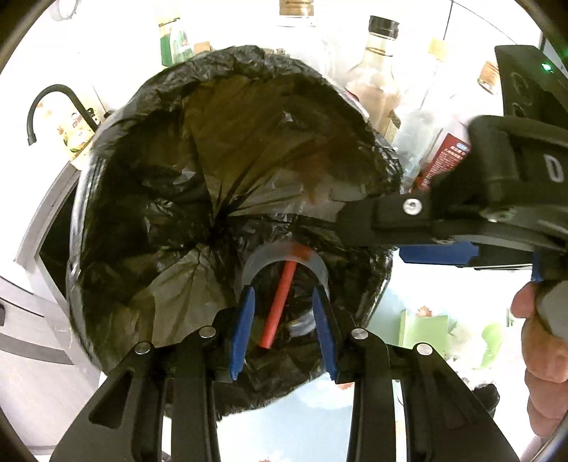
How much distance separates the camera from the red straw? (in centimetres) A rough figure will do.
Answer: The red straw is at a depth of 22 centimeters.
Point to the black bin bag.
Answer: x=149, y=220
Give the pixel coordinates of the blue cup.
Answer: I'd need a view that shows the blue cup, and this one doesn't.
